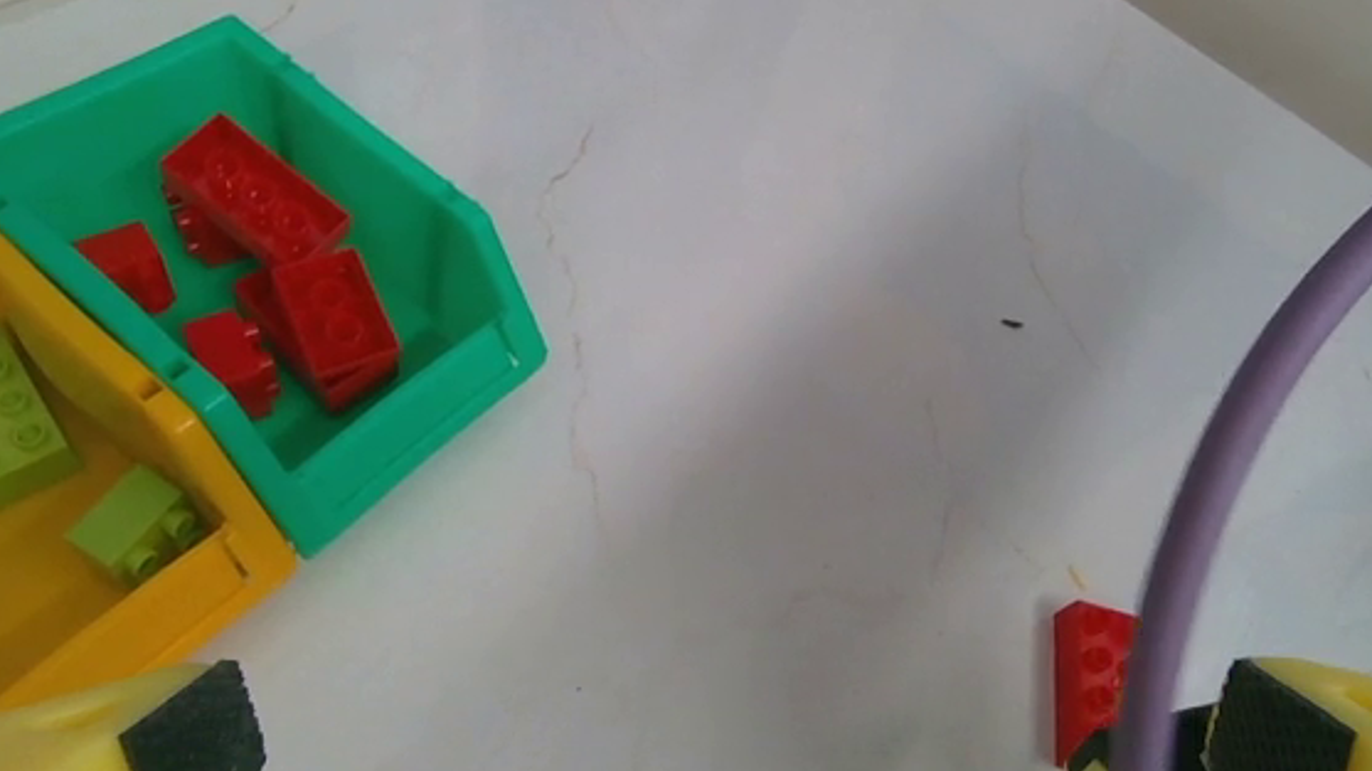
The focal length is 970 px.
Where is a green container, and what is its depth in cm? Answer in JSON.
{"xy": [60, 168], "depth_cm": 35.1}
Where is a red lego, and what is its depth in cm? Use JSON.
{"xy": [1089, 634], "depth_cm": 38.9}
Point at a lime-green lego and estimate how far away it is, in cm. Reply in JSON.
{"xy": [6, 449], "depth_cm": 32.6}
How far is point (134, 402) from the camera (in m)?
0.29
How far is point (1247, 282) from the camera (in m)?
0.56
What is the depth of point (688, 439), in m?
0.42
